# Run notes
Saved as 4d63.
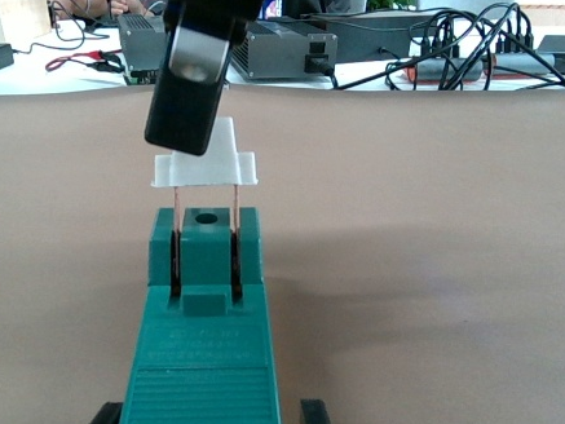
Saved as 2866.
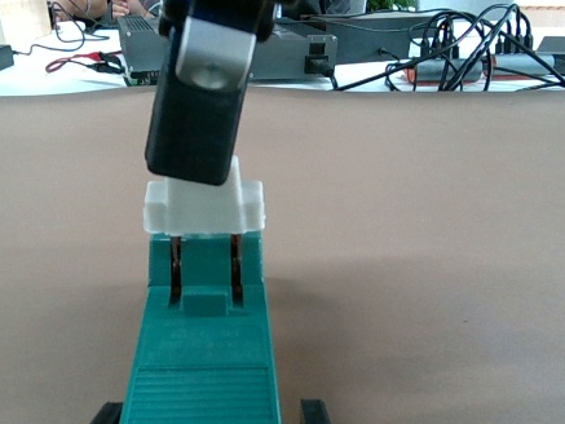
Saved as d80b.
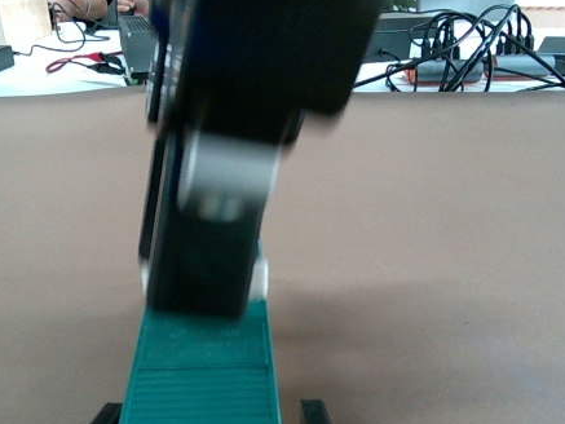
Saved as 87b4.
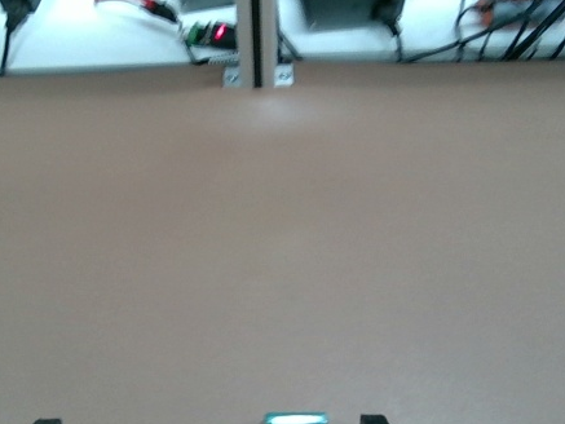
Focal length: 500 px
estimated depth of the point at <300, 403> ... 36.9 cm
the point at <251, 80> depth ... 55.5 cm
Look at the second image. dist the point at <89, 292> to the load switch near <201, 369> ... 10.5 cm
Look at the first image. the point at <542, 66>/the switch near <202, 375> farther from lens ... The point at <542, 66>
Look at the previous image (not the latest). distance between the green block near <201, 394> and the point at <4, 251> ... 17.5 cm
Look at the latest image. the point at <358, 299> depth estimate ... 42.0 cm
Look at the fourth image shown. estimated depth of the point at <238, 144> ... 51.7 cm
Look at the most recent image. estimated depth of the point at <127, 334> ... 39.7 cm
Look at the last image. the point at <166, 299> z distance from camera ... 41.6 cm
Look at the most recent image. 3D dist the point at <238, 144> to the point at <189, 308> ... 18.6 cm
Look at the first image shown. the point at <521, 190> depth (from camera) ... 34.3 cm
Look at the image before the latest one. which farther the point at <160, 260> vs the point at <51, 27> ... The point at <51, 27>
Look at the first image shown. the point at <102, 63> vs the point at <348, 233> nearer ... The point at <348, 233>
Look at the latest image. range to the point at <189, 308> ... 41.2 cm
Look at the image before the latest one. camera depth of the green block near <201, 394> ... 13.1 cm
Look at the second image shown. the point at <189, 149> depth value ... 15.0 cm
